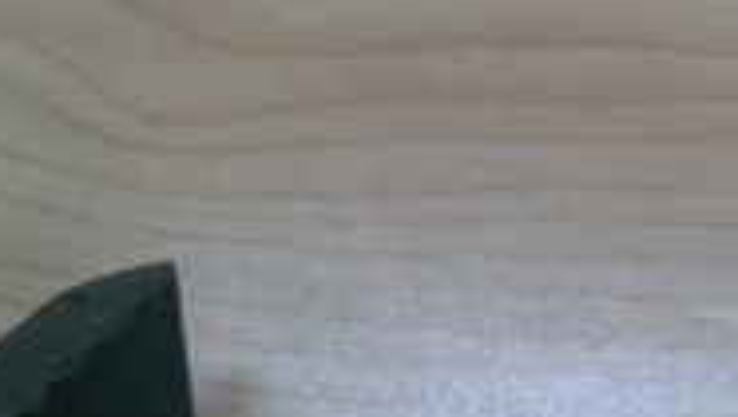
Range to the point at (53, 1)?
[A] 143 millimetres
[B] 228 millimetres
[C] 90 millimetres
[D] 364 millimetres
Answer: A
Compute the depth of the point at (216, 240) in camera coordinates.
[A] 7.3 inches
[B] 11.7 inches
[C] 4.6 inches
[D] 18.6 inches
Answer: C
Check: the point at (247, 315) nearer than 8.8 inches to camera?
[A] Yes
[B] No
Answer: A
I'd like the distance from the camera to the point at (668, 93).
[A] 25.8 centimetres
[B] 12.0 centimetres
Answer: B
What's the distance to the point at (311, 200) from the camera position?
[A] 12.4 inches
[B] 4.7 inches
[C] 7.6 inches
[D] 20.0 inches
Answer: B
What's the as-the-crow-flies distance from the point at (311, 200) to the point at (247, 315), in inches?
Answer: 0.7 inches
